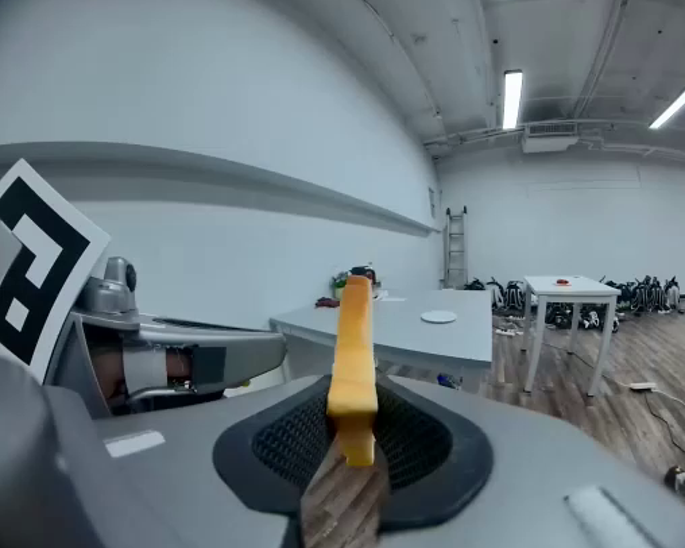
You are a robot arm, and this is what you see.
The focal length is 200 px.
How far apart are pixel (499, 126) and pixel (236, 336) in real space, point to point (m)? No need to be exact. 4.1 meters
What's the spatial distance between pixel (405, 182) and pixel (394, 150) (m)? No need to be exact. 0.4 meters
Out of pixel (405, 182) and pixel (491, 250), which is closer in? Pixel (405, 182)
Hey, which is nearer the camera, pixel (502, 249) or pixel (401, 114)? Pixel (401, 114)
